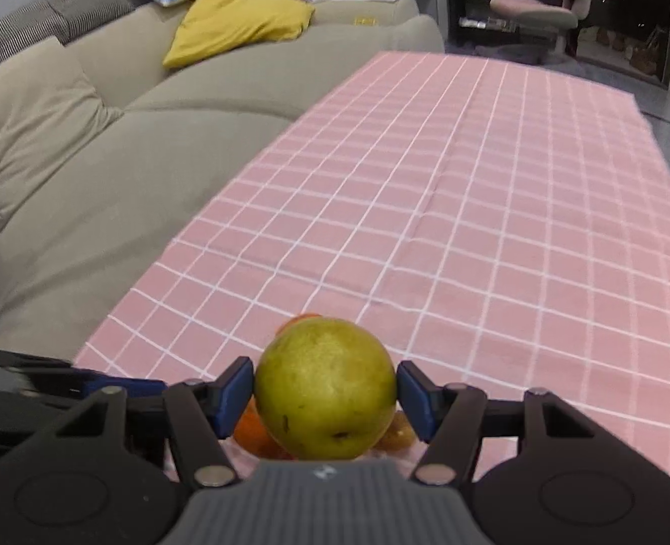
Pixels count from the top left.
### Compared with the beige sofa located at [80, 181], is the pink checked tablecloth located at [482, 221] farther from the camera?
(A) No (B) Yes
A

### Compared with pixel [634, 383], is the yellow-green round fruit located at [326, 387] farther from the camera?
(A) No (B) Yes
A

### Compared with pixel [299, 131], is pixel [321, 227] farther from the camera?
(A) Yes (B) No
B

